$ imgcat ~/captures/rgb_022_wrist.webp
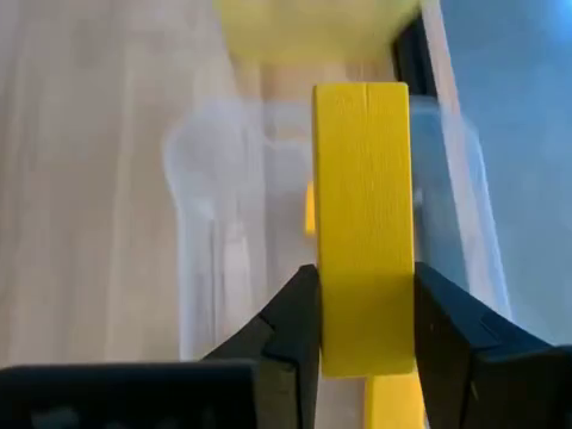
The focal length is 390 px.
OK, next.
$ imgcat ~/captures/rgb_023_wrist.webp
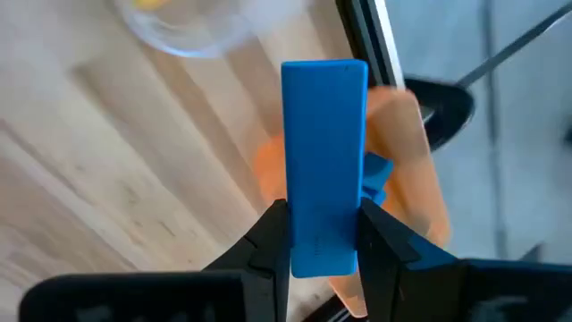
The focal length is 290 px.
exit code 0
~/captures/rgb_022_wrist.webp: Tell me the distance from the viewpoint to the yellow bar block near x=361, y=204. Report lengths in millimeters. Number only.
94
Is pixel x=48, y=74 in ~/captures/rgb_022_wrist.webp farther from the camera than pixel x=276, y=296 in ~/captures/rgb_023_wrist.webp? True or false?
true
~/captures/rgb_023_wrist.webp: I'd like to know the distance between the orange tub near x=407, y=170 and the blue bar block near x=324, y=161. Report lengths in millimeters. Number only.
214
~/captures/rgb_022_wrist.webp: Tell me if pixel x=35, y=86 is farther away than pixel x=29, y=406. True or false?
true
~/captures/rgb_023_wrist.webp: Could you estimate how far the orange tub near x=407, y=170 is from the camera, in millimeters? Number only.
274
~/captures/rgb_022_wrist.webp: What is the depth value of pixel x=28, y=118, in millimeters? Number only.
251
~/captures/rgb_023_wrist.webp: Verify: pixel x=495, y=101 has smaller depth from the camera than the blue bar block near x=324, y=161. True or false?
false
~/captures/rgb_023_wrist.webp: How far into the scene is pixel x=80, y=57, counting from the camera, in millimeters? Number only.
170
